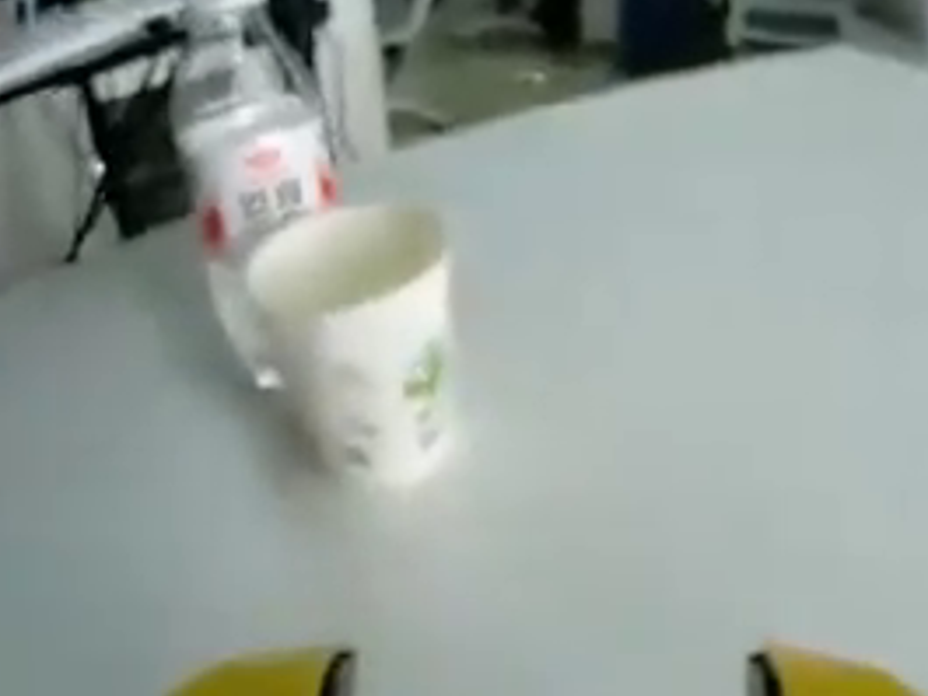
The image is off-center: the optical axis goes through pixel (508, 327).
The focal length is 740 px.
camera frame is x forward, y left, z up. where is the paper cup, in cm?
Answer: [25.6, 6.8, 2.9]
